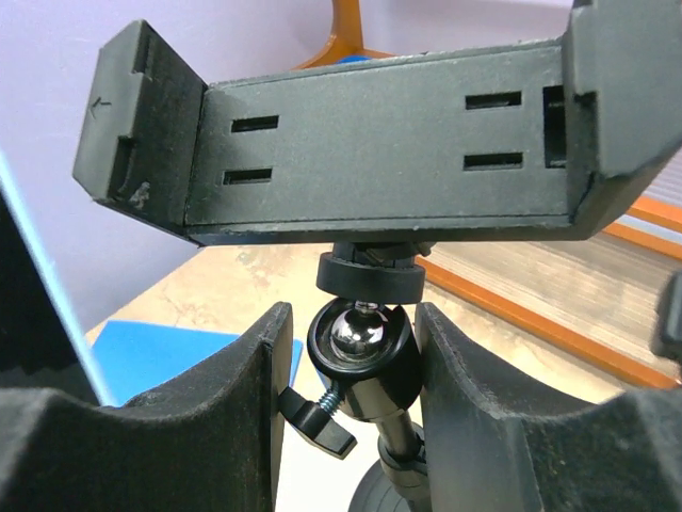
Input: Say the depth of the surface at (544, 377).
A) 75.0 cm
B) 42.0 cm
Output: B)
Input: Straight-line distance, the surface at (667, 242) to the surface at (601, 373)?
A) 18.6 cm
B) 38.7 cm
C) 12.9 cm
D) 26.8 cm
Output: A)
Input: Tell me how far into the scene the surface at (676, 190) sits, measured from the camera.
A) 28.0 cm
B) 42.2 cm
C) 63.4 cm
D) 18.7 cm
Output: B)
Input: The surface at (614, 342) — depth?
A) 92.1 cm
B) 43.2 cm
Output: B)
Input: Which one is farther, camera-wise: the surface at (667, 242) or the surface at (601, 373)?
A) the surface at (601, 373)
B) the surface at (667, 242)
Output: B)
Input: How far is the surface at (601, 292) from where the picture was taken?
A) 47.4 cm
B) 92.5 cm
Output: A)
